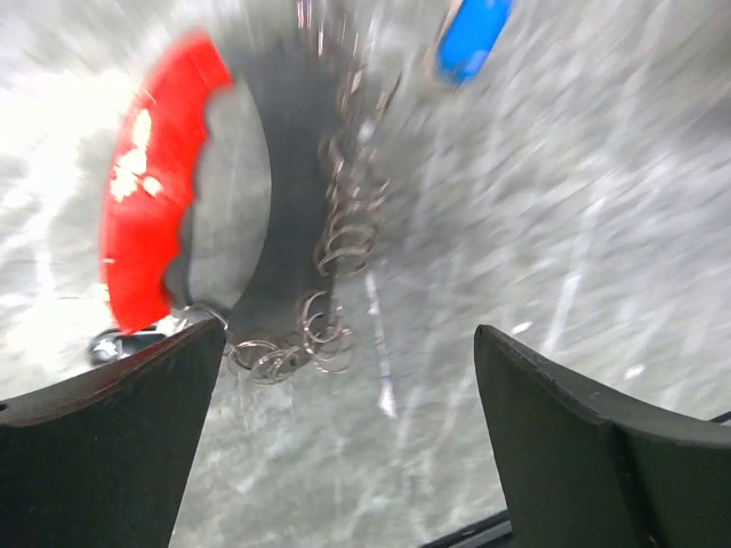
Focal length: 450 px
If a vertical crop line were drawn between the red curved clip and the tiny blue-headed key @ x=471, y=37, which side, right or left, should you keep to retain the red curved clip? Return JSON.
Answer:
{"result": "left"}
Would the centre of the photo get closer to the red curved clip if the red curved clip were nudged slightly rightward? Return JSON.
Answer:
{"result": "yes"}
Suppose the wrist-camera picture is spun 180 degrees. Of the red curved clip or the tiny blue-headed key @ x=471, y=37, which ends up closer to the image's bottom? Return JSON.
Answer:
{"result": "the tiny blue-headed key"}
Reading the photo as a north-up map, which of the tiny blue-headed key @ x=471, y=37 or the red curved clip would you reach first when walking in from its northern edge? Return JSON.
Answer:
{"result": "the tiny blue-headed key"}
